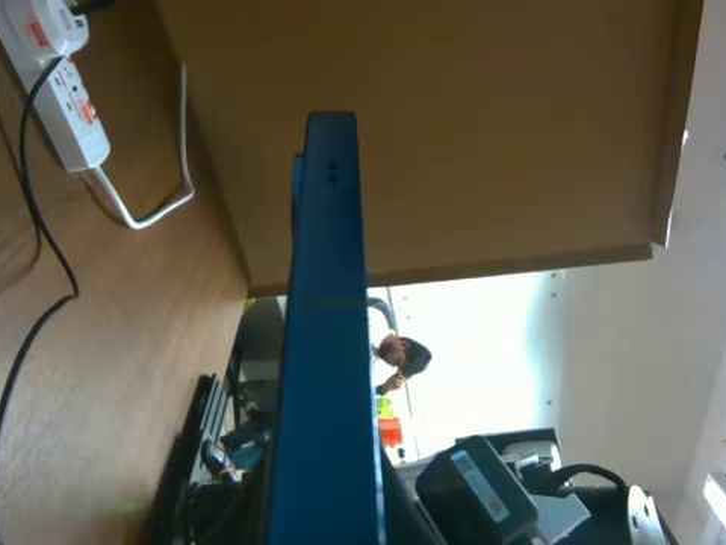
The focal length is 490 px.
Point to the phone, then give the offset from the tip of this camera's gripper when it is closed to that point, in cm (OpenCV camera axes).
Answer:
[325,333], offset (0.0, -2.3, -1.0)

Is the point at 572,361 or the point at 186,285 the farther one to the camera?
the point at 572,361

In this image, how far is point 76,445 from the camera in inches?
16.26

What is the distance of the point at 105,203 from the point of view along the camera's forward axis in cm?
51.7

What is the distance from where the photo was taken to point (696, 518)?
363.6 centimetres

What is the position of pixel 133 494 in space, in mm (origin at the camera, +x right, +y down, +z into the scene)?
(-235, 227, 486)

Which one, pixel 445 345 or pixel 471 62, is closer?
pixel 471 62

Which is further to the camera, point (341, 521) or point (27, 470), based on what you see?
point (27, 470)

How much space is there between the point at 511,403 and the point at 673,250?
1.386m

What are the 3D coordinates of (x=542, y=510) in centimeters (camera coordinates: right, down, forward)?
(7.8, 10.4, 21.7)

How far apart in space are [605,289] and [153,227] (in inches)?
115.96

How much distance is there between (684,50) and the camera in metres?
0.763

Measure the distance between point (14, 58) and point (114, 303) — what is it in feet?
0.799

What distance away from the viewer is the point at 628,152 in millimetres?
854

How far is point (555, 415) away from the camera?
348.5cm

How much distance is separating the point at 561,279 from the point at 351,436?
10.299 feet

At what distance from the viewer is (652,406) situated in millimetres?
3408

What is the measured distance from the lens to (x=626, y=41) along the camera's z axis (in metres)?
0.764
